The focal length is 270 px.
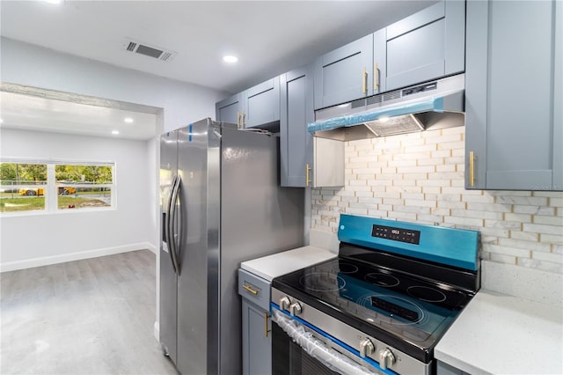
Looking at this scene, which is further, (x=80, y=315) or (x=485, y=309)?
(x=80, y=315)

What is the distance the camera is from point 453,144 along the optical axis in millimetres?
1478

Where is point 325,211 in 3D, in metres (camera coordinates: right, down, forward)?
(0.36, 0.20, 2.19)

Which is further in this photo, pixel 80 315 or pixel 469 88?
pixel 80 315

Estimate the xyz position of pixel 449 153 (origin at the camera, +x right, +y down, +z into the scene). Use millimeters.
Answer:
(940, -189, 1491)

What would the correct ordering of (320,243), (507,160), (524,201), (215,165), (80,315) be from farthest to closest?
1. (80,315)
2. (320,243)
3. (215,165)
4. (524,201)
5. (507,160)

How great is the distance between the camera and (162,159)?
2.35 m

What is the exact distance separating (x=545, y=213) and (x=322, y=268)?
1147 millimetres

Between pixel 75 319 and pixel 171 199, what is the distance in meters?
2.28

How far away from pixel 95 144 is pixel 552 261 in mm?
6507

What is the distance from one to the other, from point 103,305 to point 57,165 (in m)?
3.23

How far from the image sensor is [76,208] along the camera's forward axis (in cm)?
527

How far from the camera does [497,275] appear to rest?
1.34 m

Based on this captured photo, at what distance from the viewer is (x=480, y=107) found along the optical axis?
1.12 meters

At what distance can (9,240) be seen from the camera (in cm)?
455

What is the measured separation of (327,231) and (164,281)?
147 cm

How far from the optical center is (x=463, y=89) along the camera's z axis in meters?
1.18

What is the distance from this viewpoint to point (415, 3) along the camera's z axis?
1495 millimetres

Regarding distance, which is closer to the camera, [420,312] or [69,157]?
[420,312]

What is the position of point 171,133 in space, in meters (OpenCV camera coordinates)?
(-0.89, -0.44, 2.17)

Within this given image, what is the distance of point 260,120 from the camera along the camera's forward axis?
7.25 feet

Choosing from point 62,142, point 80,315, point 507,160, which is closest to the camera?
point 507,160

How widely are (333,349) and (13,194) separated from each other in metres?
6.09
